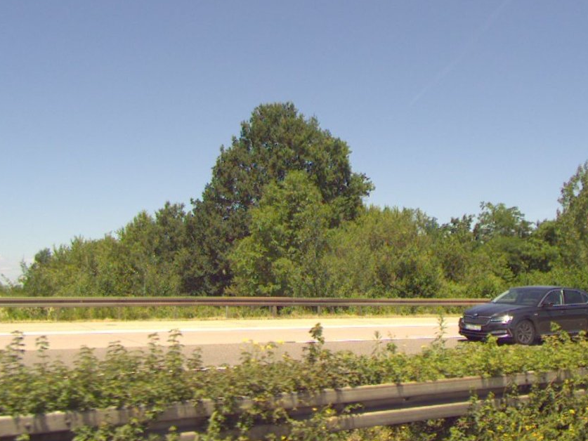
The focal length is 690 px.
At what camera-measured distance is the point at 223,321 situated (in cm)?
2066

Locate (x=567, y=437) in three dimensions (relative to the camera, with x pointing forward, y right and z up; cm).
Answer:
(577, 229, -176)

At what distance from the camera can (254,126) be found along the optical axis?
201 ft

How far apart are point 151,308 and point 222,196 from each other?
35.8m

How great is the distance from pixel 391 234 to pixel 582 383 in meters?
35.6

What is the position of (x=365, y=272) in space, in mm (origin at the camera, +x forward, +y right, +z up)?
(39238, 4025, -2832)

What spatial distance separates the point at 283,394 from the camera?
173 inches

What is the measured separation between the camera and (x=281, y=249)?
149 ft

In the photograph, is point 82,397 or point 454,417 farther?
point 454,417

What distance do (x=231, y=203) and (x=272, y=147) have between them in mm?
6156

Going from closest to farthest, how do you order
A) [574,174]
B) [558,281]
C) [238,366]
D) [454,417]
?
[238,366] → [454,417] → [558,281] → [574,174]

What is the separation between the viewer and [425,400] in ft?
16.9

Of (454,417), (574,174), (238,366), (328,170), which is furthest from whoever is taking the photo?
(328,170)

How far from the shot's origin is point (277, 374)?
454 cm

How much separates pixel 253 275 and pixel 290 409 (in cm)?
4026

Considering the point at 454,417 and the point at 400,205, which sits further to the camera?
the point at 400,205

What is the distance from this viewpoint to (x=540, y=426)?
5402mm

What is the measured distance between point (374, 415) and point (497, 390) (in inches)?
50.0

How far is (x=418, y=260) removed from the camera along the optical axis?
139 ft

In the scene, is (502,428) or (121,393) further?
(502,428)

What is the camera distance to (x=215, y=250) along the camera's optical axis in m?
57.3

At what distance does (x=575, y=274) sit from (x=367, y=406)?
40.4 metres

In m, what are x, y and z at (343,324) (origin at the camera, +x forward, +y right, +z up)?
(20.91, 1.49, -3.03)
